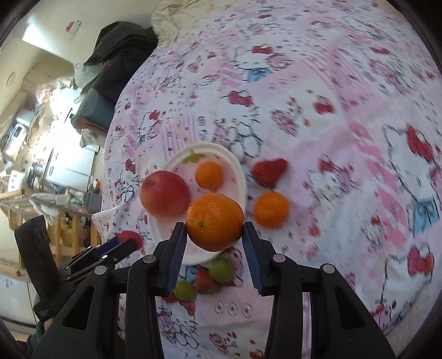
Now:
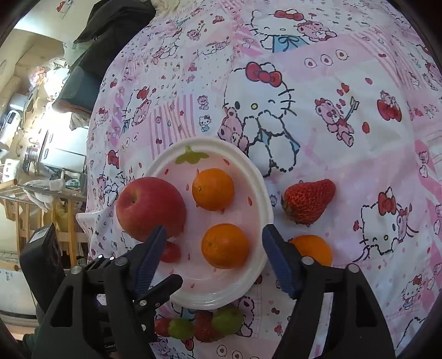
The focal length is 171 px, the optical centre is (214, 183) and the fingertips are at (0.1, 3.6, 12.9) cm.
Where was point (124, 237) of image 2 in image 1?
[139, 224]
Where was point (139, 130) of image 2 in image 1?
[154, 142]
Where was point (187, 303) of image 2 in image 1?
[189, 262]
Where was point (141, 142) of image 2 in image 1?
[156, 151]
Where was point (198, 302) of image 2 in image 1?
[197, 260]
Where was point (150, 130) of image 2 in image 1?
[163, 141]
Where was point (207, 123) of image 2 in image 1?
[204, 134]
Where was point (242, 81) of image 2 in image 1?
[227, 104]
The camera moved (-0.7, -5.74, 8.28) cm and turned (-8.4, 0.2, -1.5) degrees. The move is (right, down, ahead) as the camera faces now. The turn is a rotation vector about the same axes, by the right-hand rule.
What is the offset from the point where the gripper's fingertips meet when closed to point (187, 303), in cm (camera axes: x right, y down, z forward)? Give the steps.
In image 1: (189, 262)
Lens distortion: too large to triangulate
Depth by eye: about 15.5 cm
Right of the camera: about -3.0 cm
Down from the camera: about 13.4 cm
Offset = (right, down, depth) - fingertips = (-3.0, 13.4, 15.5) - (0.1, 3.6, 12.9) = (-3.1, 9.8, 2.6) cm
Between the fingers? no
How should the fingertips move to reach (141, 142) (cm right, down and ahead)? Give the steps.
In image 1: (156, 151)
Lens distortion: too large to triangulate
Depth by eye: about 24.7 cm
Right of the camera: about -11.5 cm
Down from the camera: about -6.5 cm
Offset = (right, down, depth) - fingertips = (-11.5, -6.5, 24.7) - (0.1, 3.6, 12.9) = (-11.6, -10.1, 11.8) cm
Between the fingers? no
